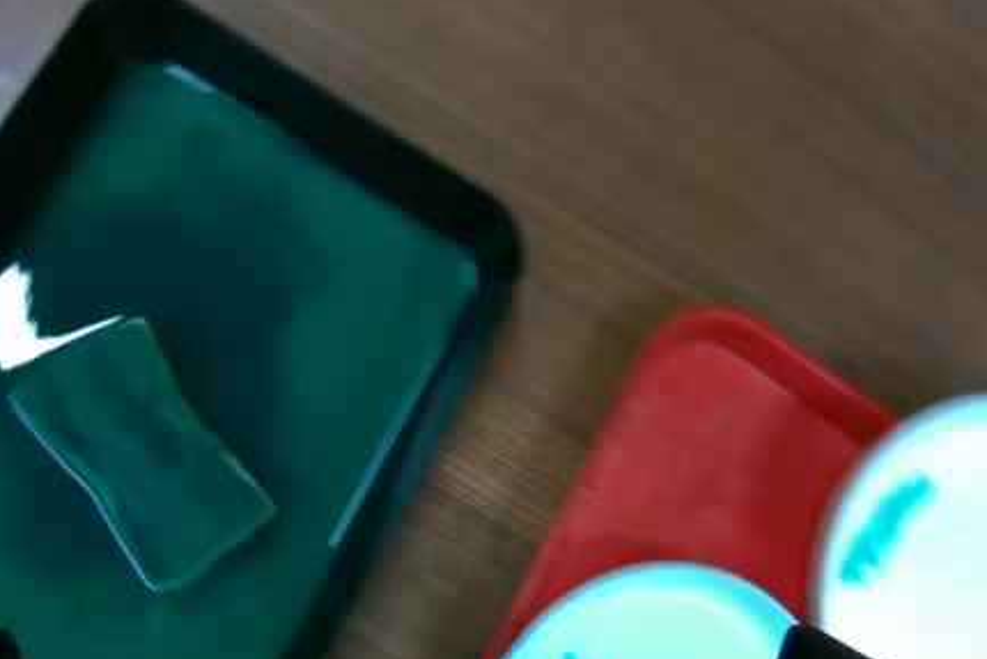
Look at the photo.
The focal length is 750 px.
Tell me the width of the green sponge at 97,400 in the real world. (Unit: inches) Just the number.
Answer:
1.9
